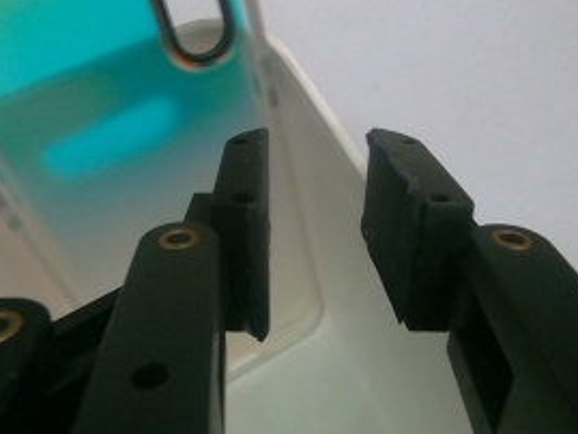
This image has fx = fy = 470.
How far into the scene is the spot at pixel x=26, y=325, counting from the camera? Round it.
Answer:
I'd estimate 6cm.
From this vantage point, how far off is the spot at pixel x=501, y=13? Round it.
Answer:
That's 25cm.
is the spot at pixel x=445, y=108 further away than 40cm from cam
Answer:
No.
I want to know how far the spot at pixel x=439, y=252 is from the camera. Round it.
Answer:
The camera is 9cm from the spot at pixel x=439, y=252.
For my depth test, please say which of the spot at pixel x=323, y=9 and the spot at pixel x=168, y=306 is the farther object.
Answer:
The spot at pixel x=323, y=9 is deeper.
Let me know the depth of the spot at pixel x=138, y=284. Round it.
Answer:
Its depth is about 7cm.
